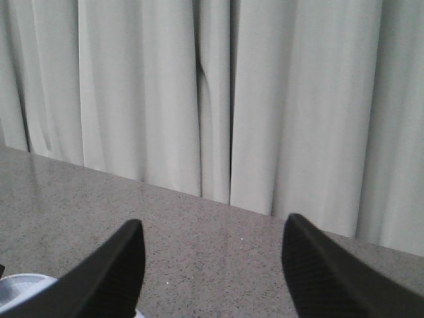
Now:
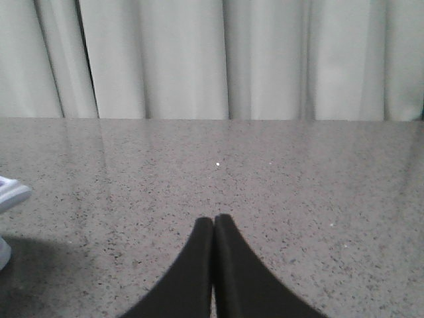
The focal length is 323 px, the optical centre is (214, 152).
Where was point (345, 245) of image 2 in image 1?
out of view
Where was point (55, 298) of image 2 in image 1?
out of view
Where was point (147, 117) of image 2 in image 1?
[272, 213]
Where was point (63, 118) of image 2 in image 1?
[201, 198]
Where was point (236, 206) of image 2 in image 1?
out of view
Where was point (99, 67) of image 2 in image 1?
[239, 166]
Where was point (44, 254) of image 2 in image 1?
out of view
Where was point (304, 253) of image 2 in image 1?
out of view
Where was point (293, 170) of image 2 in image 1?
out of view
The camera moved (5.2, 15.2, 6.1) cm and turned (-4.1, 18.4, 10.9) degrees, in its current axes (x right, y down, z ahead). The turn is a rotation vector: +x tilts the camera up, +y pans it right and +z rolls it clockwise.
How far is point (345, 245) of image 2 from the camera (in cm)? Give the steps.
In image 1: out of view, so can't triangulate
Depth: about 29.2 cm
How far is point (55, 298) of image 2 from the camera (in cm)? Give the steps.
In image 1: out of view, so can't triangulate
Depth: about 24.3 cm
